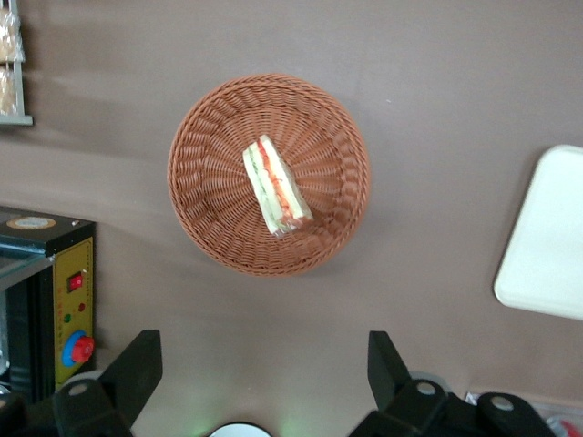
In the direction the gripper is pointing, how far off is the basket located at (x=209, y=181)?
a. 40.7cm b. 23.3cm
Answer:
a. 40.7cm
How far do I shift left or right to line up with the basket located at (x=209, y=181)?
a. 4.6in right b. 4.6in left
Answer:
b. 4.6in left
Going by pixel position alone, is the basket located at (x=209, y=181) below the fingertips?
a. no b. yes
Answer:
a. no
